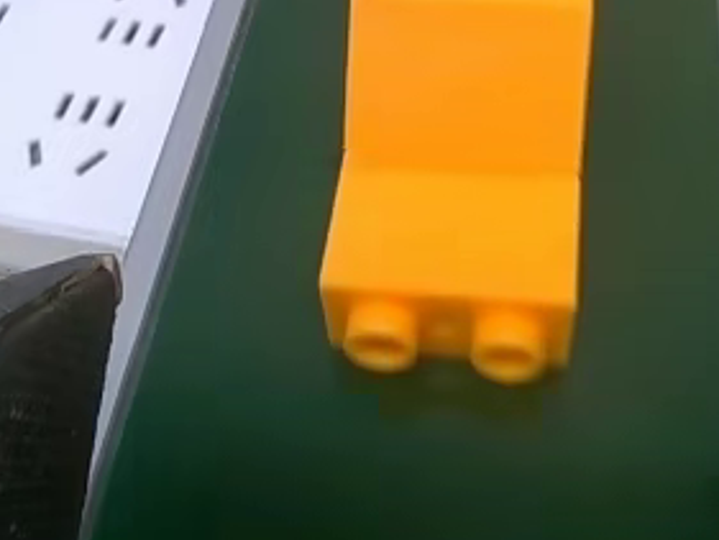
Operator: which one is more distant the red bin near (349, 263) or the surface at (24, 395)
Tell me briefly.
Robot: I can't see the red bin here.
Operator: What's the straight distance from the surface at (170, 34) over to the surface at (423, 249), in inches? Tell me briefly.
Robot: Roughly 5.5 inches.
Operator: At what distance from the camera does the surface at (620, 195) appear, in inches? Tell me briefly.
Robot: It's roughly 5.6 inches from the lens.
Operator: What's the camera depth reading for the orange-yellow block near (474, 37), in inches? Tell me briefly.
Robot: The camera is 4.8 inches from the orange-yellow block near (474, 37).
